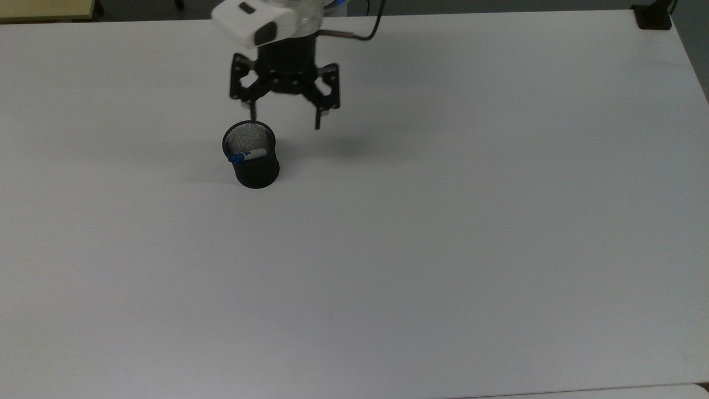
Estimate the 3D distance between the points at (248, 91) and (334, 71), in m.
0.13
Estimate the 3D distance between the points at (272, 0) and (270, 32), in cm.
3.4
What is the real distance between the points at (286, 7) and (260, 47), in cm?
8.4
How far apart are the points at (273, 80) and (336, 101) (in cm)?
9.1
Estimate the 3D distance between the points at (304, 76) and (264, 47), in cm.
7.0
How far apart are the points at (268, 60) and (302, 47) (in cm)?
4.7
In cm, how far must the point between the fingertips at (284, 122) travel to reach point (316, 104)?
6.7
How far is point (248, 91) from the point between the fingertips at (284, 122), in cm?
7.1
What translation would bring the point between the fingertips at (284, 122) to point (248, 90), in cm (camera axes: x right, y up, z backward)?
-4.5, 3.8, 4.1
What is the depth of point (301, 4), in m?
0.55
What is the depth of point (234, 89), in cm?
66.7
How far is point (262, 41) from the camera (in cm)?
54.8
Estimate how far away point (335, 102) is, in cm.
68.5
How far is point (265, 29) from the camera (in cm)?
54.1
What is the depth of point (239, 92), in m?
0.67
